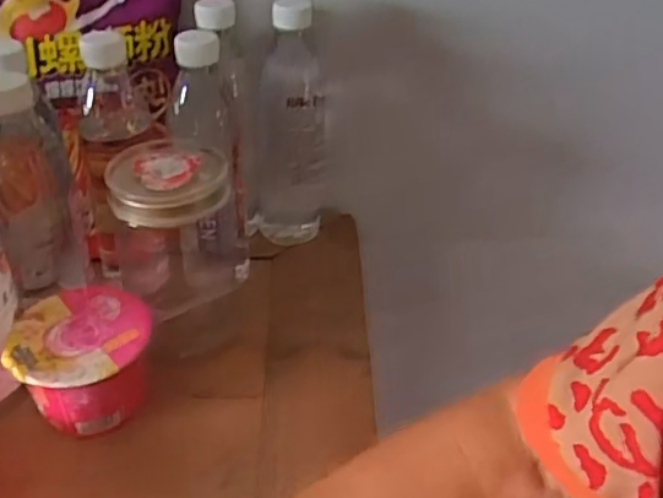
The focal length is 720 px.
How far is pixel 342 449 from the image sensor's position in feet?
1.678

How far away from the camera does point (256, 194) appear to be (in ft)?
2.302

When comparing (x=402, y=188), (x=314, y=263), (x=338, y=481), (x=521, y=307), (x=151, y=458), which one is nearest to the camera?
(x=338, y=481)

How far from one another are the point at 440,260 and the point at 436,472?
0.471 meters

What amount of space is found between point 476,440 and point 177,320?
28.9 centimetres

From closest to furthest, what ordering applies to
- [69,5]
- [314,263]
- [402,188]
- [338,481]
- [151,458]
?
[338,481], [151,458], [69,5], [314,263], [402,188]

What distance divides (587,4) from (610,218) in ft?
0.838

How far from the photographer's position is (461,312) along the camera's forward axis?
864 millimetres

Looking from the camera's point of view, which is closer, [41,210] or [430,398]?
[41,210]

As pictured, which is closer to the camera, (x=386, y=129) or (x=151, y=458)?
(x=151, y=458)

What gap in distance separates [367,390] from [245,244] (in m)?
0.195

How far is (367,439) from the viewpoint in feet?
1.697

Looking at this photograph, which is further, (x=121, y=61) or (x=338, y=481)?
(x=121, y=61)

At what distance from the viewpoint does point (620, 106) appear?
0.787 m

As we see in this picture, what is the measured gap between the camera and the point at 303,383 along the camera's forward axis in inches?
21.93

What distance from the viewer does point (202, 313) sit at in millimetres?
582

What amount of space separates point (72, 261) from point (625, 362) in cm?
42.5

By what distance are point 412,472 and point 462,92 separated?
1.536ft

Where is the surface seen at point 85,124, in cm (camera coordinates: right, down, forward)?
(-19.9, -10.1, 56.9)

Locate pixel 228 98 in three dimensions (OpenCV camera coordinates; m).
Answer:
(-0.089, -0.129, 0.615)

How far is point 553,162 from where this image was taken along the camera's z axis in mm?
810

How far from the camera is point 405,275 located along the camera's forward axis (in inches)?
32.23

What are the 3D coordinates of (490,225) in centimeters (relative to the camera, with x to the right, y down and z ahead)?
(17.6, -2.7, 82.1)
